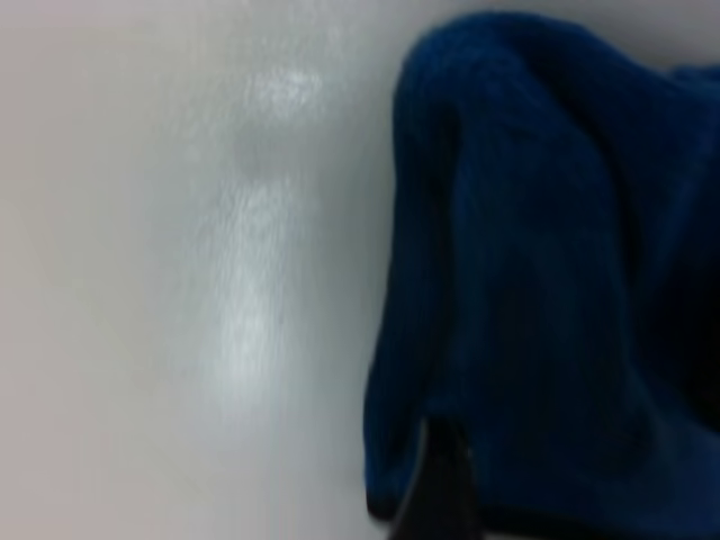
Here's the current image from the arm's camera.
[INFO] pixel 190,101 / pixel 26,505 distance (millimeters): 123
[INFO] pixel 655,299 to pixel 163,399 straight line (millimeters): 117
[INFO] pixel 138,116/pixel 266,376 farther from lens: pixel 266,376
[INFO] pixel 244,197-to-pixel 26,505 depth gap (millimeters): 40
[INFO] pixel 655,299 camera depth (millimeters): 142
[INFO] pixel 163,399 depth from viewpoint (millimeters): 172
